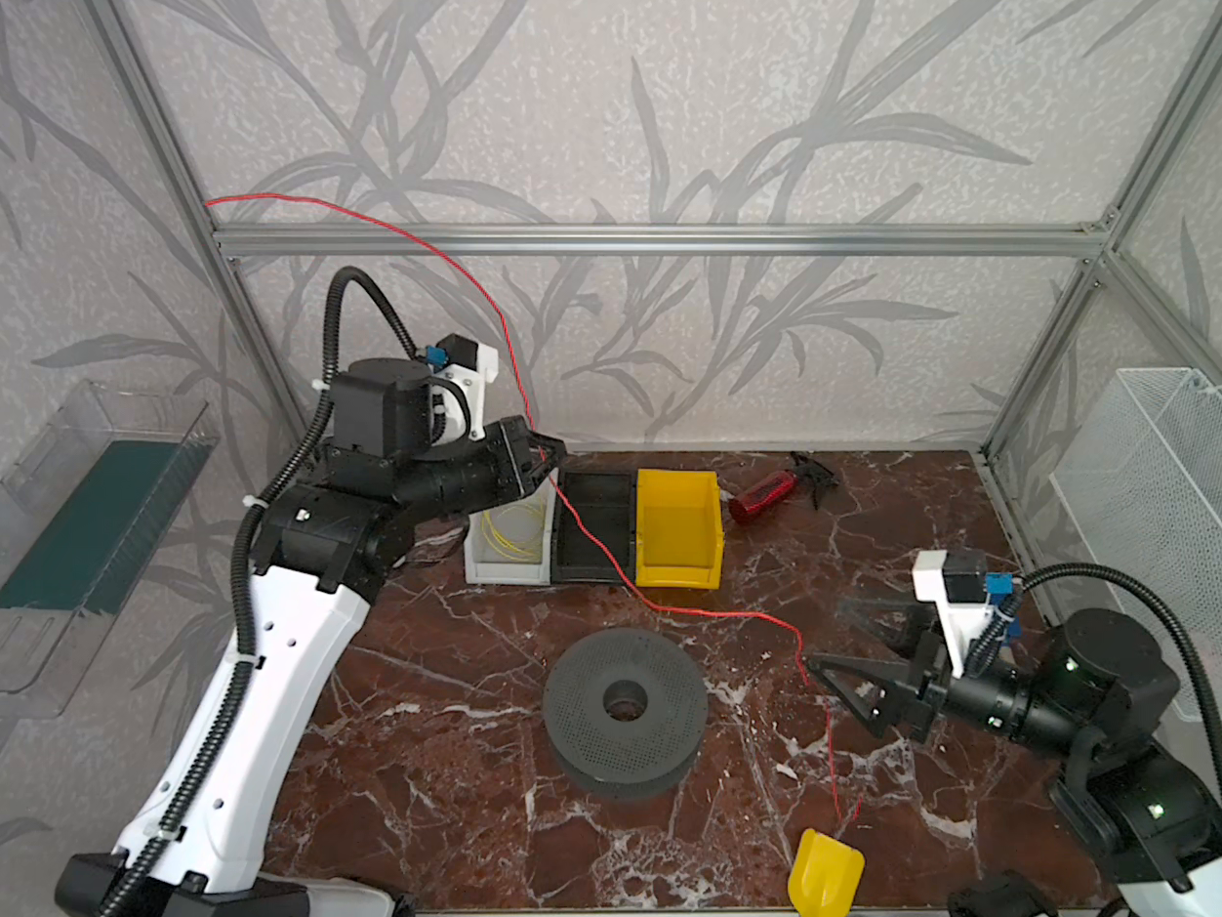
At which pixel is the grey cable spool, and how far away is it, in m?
(591, 748), 0.837 m
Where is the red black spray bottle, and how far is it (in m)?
(756, 494), 1.126 m
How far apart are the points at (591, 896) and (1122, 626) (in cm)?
60.0
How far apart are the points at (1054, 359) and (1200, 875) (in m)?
0.852
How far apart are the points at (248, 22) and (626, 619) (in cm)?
83.8
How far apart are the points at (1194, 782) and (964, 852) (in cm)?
40.8
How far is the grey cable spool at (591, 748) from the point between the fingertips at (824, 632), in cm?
35.0
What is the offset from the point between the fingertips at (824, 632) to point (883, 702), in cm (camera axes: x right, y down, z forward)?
2.8, 4.4, -6.2
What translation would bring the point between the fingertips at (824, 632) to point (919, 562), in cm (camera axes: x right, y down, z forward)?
4.8, -6.5, -8.1
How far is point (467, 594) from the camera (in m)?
1.055
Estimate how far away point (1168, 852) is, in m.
0.454
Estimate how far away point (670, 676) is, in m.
0.895
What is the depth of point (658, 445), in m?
1.270
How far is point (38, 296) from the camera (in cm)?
70.5
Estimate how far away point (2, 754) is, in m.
0.668
